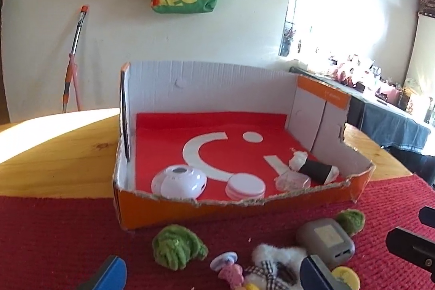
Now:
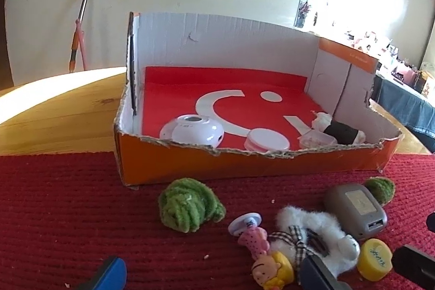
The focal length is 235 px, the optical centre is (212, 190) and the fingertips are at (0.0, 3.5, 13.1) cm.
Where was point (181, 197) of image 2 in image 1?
[170, 242]
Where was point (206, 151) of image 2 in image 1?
[189, 204]
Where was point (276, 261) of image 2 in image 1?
out of view
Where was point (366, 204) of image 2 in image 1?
[334, 237]
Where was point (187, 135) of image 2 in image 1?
[174, 188]
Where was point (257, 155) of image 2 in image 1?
[231, 205]
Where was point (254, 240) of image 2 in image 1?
[231, 274]
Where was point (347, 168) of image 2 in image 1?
[321, 203]
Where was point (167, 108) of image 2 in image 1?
[157, 155]
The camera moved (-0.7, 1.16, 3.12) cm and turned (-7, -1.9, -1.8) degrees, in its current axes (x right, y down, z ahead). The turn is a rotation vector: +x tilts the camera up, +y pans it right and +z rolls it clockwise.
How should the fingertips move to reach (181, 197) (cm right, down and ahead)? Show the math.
Match in image 1: (170, 242)
Lens distortion: too large to triangulate
Depth by eye: about 13.0 cm
Right of the camera = (x - centre x) * depth / focal length = (181 - 212) * 13.0 / 235 = -1.7 cm
Down from the camera = (y - centre y) * depth / focal length = (197 - 190) * 13.0 / 235 = 0.4 cm
From the fingertips = (right, down, depth) - fingertips = (-1.7, 0.4, 13.0) - (0.0, 3.5, 13.1) = (-1.7, -3.1, -0.1) cm
If I closed now, would that point be between the fingertips? no
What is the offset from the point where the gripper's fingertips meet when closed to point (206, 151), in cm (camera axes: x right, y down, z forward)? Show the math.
Match in image 1: (189, 204)
Lens distortion: small
Without the rotation = (189, 204) rotated by (7, 1.9, 1.8) degrees = (197, 175)
Disparity in y = 175 - 151 = 24 px
Pixels from centre = 175 - 190 = -15 px
Depth = (focal length * move down - pixels from centre * move ahead) / disparity = (235 * 1.16 - (-15) * 3.12) / 24 = (272.6 - (-46.8)) / 24 = 319.4 / 24 = 13.3 cm
Right of the camera = (x - centre x) * depth / focal length = (206 - 212) * 13.3 / 235 = -0.3 cm
Down from the camera = (y - centre y) * depth / focal length = (151 - 190) * 13.3 / 235 = -2.2 cm
From the fingertips = (right, down, depth) - fingertips = (-0.3, -2.2, 13.3) - (0.0, 3.5, 13.1) = (-0.3, -5.7, 0.2) cm
If I closed now, would that point be between the fingertips? no
